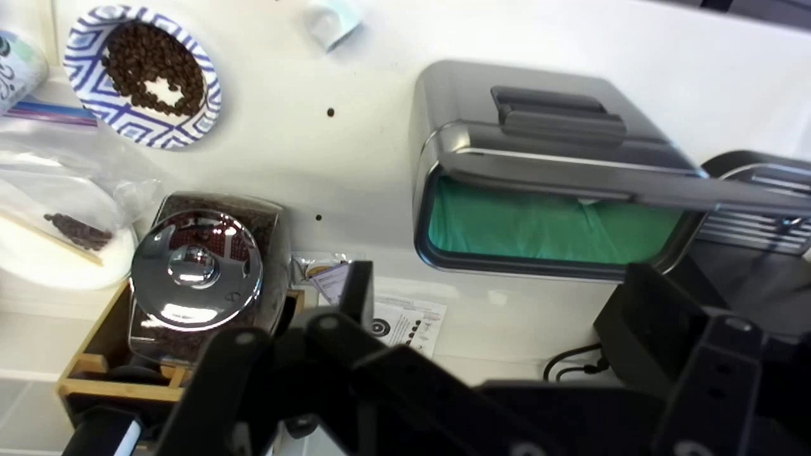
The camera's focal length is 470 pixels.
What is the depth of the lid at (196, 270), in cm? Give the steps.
Physical size ≈ 12.6 cm
Edge pixels: (132, 270), (261, 270)
Size in the image = 261 - 132 = 129 px
Depth = focal length × physical size / size in the image = 470 × 12.6 / 129 = 45.9 cm
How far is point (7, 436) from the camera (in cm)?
64.3
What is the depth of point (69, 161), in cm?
53.0
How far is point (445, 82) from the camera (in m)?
0.472
